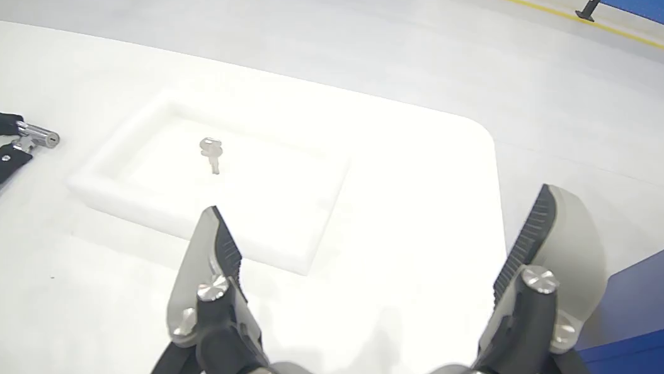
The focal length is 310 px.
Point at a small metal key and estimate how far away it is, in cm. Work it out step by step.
Location: (211, 146)
Endpoints: (208, 137), (219, 173)
Apparent size = sqrt((219 - 208)^2 + (173 - 137)^2) = 38 px
Physical size: about 4.2 cm
Distance from the camera = focal length * physical size / apparent size = 310 * 4.2 / 38 = 34.3 cm
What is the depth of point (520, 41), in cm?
204.9
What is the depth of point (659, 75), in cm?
201.5
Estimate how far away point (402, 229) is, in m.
0.340
